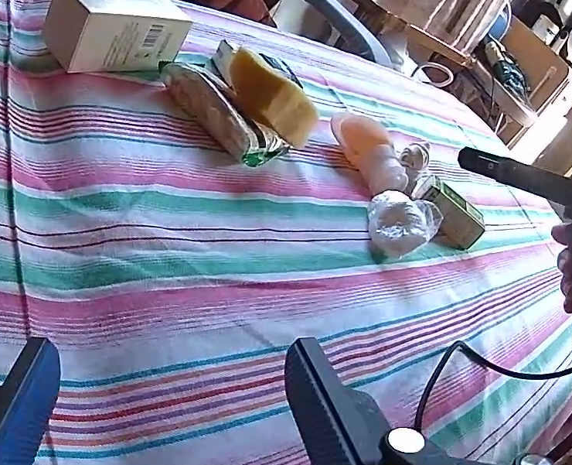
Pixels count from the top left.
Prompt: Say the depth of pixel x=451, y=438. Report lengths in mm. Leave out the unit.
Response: 264

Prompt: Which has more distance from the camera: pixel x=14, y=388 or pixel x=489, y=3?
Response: pixel x=489, y=3

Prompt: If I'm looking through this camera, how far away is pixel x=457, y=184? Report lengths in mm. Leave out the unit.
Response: 557

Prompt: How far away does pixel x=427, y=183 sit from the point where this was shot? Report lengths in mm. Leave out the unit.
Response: 431

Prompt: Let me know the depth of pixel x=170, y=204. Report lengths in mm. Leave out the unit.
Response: 257

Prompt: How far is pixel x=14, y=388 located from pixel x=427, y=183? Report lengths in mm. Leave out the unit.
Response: 404

